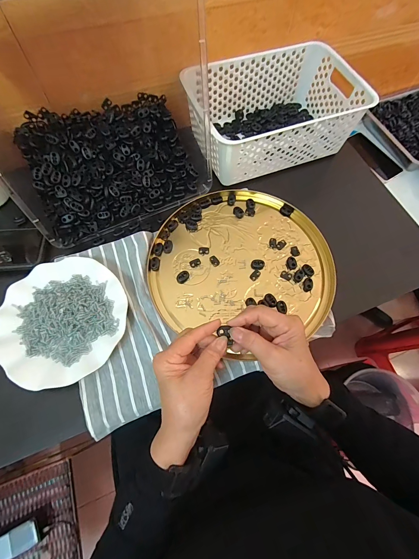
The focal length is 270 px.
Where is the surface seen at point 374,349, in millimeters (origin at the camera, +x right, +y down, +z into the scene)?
(642, 270, 1034)

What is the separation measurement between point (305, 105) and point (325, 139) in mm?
172

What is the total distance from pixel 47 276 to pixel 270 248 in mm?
366

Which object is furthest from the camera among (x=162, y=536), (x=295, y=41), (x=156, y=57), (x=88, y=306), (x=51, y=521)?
(x=51, y=521)

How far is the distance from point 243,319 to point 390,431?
0.215 m

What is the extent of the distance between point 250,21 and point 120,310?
1.764ft

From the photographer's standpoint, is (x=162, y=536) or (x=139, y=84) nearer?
(x=162, y=536)

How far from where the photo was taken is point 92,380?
1.206 ft

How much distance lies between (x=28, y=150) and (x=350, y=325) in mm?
1262

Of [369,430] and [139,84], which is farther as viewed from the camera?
[139,84]

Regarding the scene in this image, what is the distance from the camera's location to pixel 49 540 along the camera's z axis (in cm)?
63.2

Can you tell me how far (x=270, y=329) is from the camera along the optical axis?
315 mm

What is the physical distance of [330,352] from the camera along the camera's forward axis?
45.15 inches

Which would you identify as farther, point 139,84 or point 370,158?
point 370,158

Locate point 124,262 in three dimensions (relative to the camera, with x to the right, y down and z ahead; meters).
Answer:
(-0.141, -0.028, 0.442)

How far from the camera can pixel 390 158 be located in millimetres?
703

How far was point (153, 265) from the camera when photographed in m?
0.440

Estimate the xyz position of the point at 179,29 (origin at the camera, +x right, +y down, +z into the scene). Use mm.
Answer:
(-48, -400, 426)

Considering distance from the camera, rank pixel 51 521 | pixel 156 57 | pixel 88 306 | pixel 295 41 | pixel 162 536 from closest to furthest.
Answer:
pixel 162 536, pixel 88 306, pixel 156 57, pixel 295 41, pixel 51 521

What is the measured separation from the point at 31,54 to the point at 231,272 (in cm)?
43.6

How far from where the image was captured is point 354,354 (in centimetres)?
114.9

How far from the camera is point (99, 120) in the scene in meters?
0.448

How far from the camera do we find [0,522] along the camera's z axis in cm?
65.3
